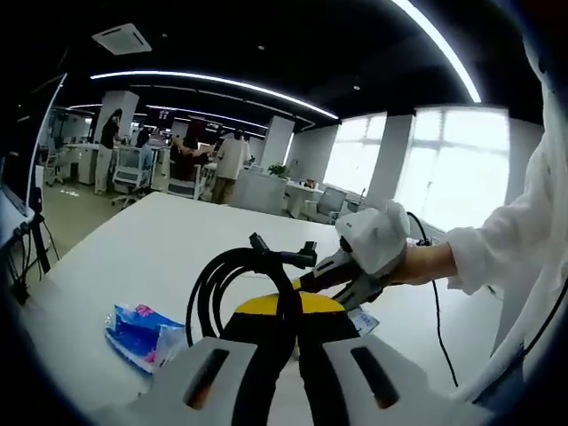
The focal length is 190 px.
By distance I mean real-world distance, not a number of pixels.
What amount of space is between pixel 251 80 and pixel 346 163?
2.90m

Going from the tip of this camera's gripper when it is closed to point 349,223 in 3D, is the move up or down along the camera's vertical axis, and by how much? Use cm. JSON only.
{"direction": "up", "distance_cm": 3.7}

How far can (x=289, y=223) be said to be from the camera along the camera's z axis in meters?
1.01

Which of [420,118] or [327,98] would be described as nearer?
[420,118]

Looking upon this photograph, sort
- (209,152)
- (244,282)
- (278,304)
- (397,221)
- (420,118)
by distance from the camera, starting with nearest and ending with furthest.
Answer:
(278,304)
(397,221)
(244,282)
(209,152)
(420,118)

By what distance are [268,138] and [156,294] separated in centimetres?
567.2

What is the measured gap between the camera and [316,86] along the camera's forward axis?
335.6cm

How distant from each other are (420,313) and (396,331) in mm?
166

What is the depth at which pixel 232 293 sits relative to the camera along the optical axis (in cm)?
36.6

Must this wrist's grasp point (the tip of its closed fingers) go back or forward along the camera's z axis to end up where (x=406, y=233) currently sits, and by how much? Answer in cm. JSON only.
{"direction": "forward", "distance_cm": 3.5}

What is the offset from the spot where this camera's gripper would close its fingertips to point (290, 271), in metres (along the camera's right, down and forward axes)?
(0.004, 0.128, 0.408)

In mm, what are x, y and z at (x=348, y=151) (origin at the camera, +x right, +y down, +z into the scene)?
(1320, -1343, 3966)

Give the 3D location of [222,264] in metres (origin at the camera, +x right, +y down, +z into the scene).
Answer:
(-0.051, 0.040, 0.129)

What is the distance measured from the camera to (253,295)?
0.38 meters

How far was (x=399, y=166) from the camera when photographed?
2.58 meters

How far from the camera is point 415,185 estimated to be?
2285 millimetres

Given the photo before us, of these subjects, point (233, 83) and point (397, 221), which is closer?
point (397, 221)

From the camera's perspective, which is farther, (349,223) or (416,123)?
(416,123)

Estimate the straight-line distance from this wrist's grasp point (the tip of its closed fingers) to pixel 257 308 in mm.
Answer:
38

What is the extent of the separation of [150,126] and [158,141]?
15.49 inches

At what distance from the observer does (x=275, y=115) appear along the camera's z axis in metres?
5.26

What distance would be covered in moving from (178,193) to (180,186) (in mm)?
101

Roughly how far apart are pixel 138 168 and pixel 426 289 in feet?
10.39

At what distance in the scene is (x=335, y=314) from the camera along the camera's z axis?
8.0 cm

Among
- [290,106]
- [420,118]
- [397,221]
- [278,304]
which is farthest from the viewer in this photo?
[290,106]

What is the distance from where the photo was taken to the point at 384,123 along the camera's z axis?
9.865ft

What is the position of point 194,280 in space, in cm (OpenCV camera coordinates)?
(-21.5, 15.7, 36.2)
